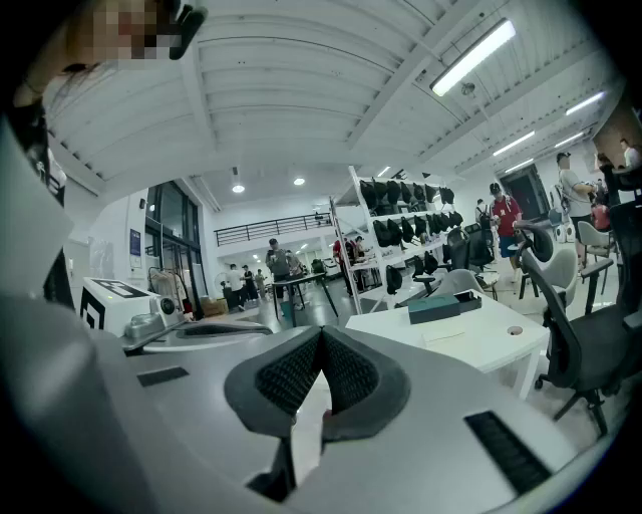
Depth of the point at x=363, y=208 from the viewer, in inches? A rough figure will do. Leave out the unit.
54

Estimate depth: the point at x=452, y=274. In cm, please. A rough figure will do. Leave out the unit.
113

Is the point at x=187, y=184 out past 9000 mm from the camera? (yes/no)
no

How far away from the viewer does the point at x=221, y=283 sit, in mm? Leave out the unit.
4505

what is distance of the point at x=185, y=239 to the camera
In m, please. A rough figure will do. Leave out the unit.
4.17

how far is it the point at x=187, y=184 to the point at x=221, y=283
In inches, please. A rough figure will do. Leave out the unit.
143

